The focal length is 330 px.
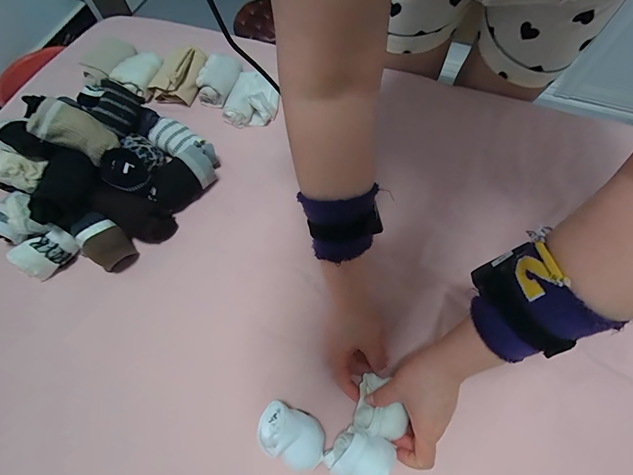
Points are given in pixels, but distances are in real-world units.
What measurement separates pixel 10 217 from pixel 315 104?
47.0 centimetres

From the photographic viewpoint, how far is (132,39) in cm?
75.0

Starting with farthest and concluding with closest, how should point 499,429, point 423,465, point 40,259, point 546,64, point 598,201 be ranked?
point 546,64 → point 40,259 → point 499,429 → point 423,465 → point 598,201

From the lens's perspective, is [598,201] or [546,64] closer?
[598,201]

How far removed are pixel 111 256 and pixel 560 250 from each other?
0.54m

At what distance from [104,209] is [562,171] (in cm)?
70.8

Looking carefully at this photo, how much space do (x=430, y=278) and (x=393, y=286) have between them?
0.193ft

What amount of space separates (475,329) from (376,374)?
158 millimetres

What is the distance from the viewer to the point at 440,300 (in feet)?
1.54

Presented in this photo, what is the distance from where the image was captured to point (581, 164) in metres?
0.54

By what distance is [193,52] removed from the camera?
61.0cm

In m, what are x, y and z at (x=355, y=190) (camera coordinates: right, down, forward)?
(0.039, -0.046, 0.331)

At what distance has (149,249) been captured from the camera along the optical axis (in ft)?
1.67

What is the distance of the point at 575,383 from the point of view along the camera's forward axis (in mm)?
416

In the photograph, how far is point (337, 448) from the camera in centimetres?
36.9

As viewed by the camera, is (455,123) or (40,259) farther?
(455,123)

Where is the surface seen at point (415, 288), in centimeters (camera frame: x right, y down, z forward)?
(14.1, 7.4, 47.6)

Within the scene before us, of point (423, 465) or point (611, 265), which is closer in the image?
point (611, 265)

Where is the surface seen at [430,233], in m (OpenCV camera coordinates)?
(0.177, -0.006, 0.515)

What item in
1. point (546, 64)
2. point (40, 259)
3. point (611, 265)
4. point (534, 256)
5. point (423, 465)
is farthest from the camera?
point (546, 64)

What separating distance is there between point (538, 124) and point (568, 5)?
0.581 feet

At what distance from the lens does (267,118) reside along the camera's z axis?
1.922 feet

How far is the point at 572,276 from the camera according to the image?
0.24 metres
